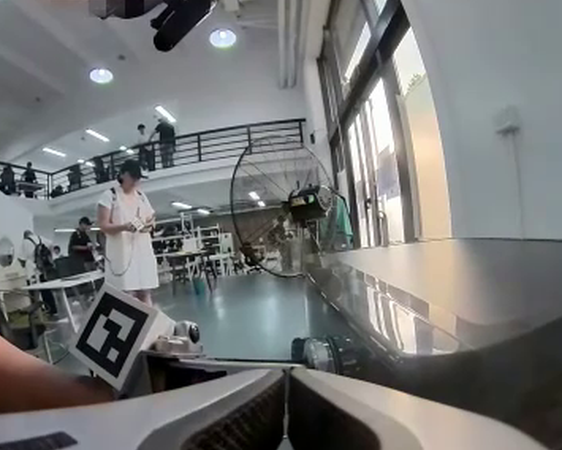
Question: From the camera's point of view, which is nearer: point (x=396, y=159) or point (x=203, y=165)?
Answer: Should be point (x=396, y=159).

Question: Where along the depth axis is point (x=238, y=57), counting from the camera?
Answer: About 5.54 meters.

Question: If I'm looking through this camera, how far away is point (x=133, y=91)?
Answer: Its depth is about 5.36 meters.

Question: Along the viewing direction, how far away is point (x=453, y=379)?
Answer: Estimated at 0.07 meters.

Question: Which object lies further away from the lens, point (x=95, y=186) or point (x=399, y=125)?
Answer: Point (x=95, y=186) is further.

